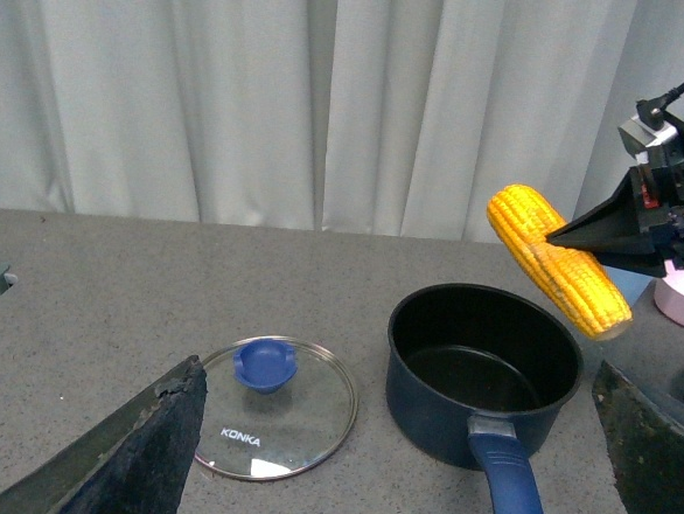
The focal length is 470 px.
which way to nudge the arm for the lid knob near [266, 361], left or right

left

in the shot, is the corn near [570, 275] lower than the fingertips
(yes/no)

no

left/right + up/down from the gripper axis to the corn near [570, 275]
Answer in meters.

right: 0.150 m, down: 0.096 m

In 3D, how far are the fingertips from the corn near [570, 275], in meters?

approximately 0.284 m

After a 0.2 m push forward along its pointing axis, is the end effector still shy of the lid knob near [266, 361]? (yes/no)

yes

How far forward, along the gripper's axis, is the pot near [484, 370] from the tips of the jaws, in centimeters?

approximately 30.1 cm

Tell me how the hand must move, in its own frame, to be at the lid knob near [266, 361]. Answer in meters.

left: 0.088 m, down: 0.201 m, forward: 0.253 m

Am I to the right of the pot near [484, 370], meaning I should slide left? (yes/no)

no

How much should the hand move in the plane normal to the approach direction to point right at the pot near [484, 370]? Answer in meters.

right: 0.129 m, down: 0.253 m

